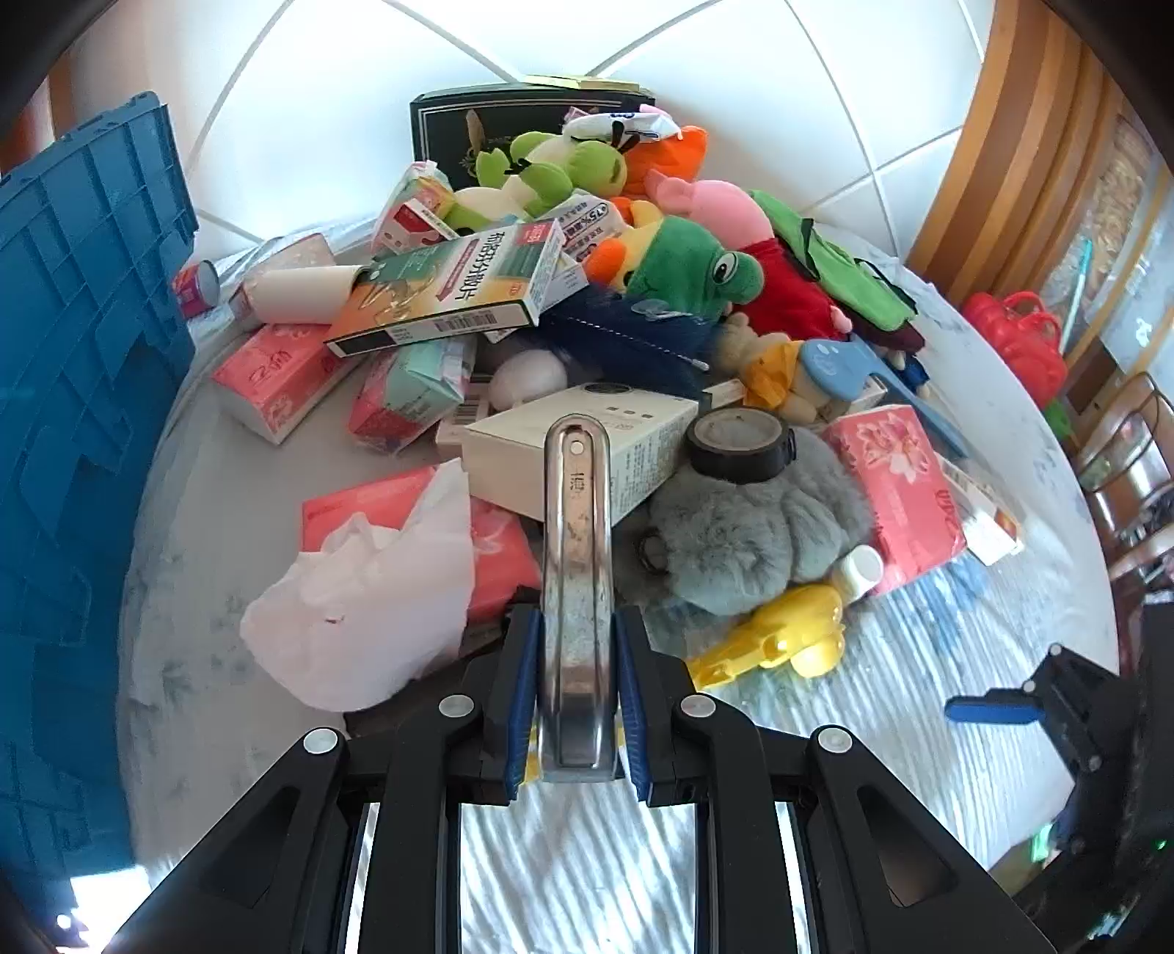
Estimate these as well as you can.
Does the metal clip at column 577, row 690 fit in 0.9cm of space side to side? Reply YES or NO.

NO

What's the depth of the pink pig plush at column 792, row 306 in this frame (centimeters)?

about 30cm

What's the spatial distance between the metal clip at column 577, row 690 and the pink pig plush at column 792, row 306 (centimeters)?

about 32cm

